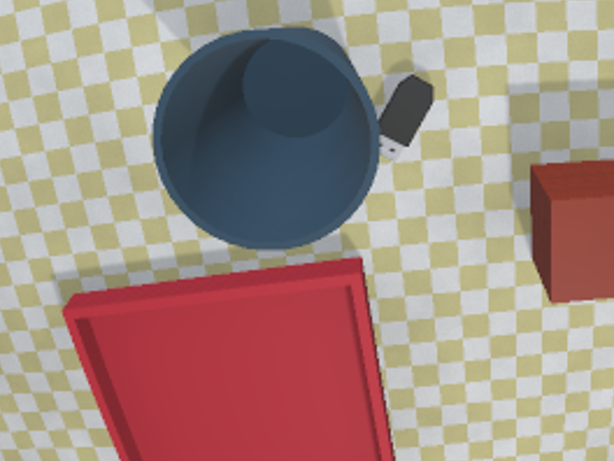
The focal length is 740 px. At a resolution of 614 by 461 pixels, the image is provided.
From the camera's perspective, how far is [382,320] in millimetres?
367

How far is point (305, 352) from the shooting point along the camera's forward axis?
14.76 inches

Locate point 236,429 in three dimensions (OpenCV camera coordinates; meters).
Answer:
(-0.041, 0.110, 0.399)

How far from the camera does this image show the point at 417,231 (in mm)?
346

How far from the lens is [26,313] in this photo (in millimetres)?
385

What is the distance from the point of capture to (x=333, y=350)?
0.373m

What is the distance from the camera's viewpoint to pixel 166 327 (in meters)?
0.376

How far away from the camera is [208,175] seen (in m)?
0.270

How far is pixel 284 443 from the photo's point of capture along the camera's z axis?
0.400 metres
